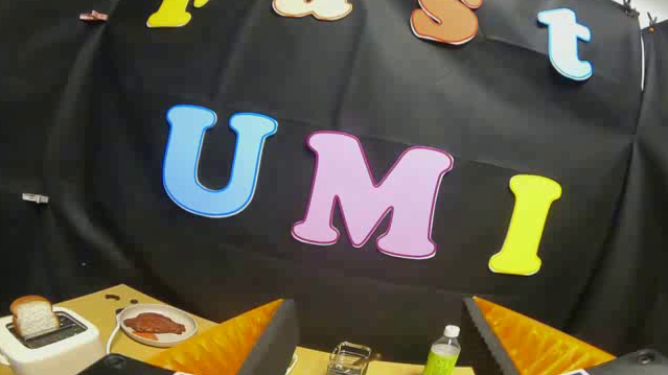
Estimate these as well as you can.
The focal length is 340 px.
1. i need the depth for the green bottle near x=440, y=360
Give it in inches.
21.9 in.
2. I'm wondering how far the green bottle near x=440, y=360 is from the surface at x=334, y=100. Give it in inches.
27.5 in.
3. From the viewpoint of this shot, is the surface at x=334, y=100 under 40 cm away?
Nope.
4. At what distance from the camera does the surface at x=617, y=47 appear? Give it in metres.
0.694 m.
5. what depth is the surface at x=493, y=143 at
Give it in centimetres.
75.7 cm.
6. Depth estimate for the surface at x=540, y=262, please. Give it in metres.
0.752 m.
